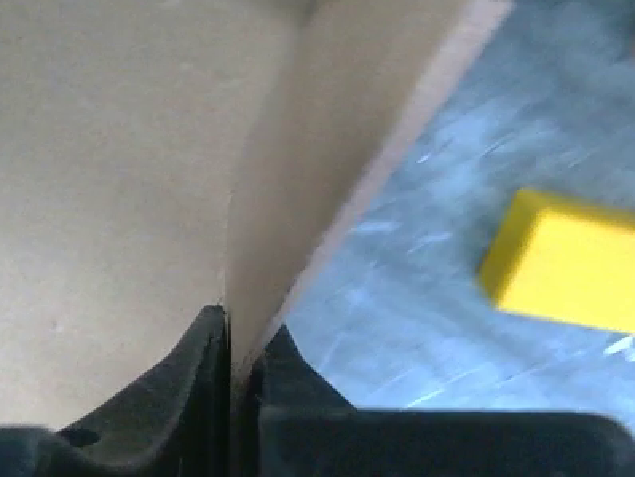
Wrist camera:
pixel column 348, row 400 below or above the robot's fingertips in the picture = below
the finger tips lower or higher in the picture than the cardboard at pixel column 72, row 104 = lower
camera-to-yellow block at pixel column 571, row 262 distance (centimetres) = 15.1
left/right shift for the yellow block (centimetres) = 7.7 right
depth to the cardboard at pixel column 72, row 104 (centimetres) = 13.7
